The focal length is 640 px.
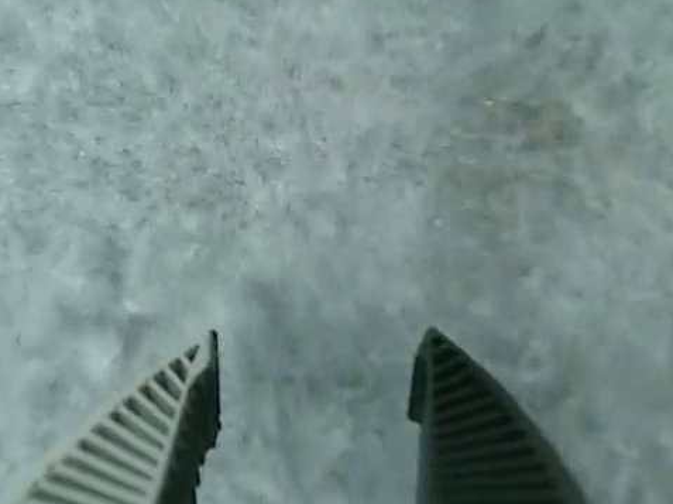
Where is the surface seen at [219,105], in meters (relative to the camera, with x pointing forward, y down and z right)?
(0.166, -0.038, -0.031)

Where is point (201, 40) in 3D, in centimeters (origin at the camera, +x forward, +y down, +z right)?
(16.8, -5.6, -3.6)

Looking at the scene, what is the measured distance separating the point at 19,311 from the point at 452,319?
10.8cm

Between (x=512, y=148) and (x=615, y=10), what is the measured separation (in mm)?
50

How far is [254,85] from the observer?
0.167 m

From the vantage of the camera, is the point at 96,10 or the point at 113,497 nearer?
the point at 113,497

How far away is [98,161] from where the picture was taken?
161 mm

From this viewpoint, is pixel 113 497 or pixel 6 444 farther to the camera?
pixel 6 444

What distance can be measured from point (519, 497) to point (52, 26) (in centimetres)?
15.9

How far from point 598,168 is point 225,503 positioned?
0.418ft

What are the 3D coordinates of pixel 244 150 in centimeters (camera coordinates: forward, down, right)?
(16.5, -2.6, -2.4)

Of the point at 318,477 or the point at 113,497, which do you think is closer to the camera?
the point at 113,497

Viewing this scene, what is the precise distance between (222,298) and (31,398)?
52 mm

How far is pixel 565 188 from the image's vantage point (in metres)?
0.171

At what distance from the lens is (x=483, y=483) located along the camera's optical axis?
0.086 m

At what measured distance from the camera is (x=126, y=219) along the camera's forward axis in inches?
6.26

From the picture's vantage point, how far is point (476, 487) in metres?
0.085

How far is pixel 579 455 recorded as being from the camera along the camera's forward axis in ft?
0.530

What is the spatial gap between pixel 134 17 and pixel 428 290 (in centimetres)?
10.6

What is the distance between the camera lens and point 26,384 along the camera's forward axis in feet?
0.496

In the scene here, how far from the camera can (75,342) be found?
15.4cm
